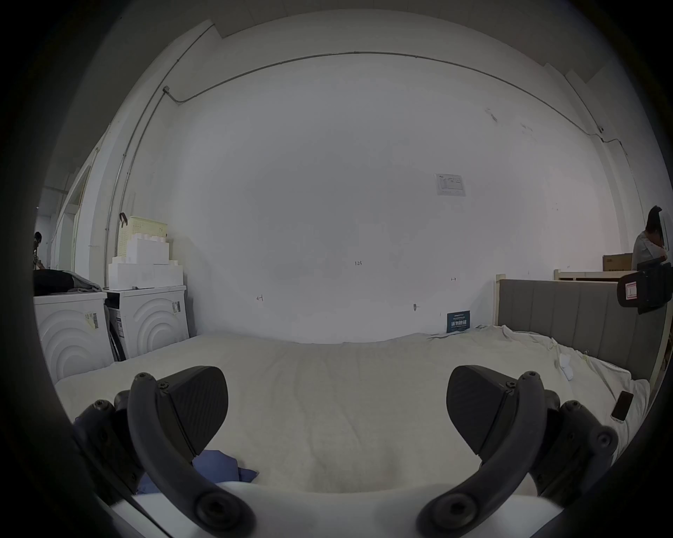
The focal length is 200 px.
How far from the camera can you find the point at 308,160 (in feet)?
4.042

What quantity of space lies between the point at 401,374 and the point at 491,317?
0.940m

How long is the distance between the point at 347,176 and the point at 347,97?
79.2 centimetres

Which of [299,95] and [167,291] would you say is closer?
[167,291]

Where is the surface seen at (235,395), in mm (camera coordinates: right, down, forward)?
(-334, 418, 514)

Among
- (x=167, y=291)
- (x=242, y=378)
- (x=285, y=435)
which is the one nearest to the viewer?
(x=285, y=435)

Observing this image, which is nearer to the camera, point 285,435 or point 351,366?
point 285,435

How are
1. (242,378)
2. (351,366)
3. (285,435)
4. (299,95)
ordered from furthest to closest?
(299,95) > (351,366) > (242,378) > (285,435)

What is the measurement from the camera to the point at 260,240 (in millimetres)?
1250

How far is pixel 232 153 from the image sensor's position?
4.246 ft

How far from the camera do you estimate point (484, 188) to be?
3.656 feet

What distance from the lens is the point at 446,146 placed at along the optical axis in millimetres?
1143

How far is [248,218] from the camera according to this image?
4.142 ft

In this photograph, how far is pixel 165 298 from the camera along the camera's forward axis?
3.211 feet

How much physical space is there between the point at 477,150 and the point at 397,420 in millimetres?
1783

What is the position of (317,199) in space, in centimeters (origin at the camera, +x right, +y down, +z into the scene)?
(-12.8, -45.1, 122.1)

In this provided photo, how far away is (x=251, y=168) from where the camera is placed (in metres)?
1.271

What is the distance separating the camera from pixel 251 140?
4.201 feet

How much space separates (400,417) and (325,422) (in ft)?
0.656

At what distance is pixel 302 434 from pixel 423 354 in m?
0.653

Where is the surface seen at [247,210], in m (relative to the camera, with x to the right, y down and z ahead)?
(-0.629, -0.416, 1.264)

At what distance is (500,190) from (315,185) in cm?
139.1

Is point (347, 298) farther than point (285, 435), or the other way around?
point (347, 298)
